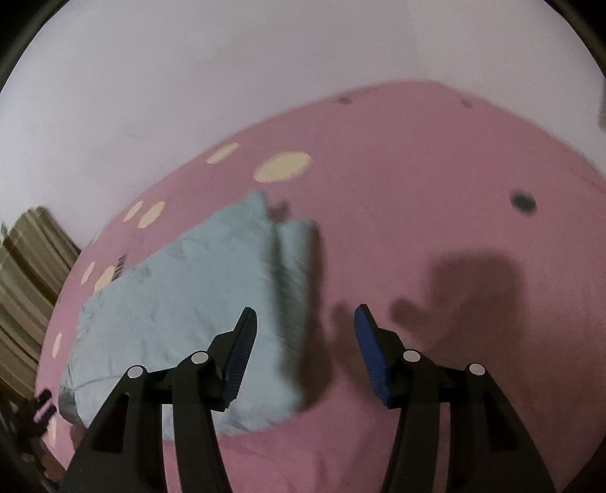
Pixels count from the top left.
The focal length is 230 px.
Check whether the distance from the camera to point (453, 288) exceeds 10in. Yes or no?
no
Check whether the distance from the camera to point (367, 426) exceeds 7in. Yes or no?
no
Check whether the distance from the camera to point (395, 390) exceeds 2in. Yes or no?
yes
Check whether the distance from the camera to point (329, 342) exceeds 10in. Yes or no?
no
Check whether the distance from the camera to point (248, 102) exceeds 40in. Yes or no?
no
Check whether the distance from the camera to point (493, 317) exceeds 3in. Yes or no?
yes
